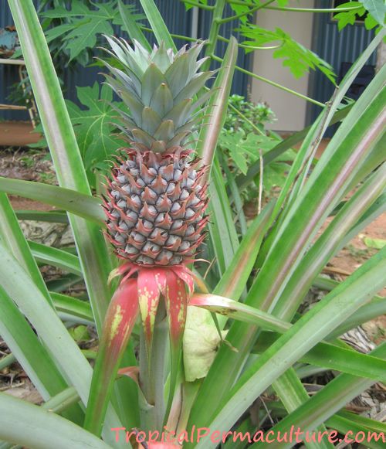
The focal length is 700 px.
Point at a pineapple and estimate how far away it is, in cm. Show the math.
Pixel: (153, 205)
Endpoints: (97, 430), (162, 44)
Apparent size = √((162 − 97)² + (430 − 44)²) = 391 px
True size ≈ 41.0 cm
Depth = focal length × true size ÷ apparent size = 700 × 41.0 ÷ 391 = 73.4 cm
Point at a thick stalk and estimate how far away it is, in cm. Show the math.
Pixel: (154, 374)
Endpoints: (150, 430), (161, 298)
Apparent size = √((161 − 150)² + (430 − 298)²) = 132 px
True size ≈ 15.0 cm
Depth = focal length × true size ÷ apparent size = 700 × 15.0 ÷ 132 = 79.5 cm
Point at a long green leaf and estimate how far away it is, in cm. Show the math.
Pixel: (218, 108)
Endpoints: (207, 178), (233, 37)
Apparent size = √((233 − 207)² + (178 − 37)²) = 143 px
True size ≈ 20.8 cm
Depth = focal length × true size ÷ apparent size = 700 × 20.8 ÷ 143 = 101.8 cm
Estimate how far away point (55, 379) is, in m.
0.803
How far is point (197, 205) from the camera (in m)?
0.742
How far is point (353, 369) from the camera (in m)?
0.768
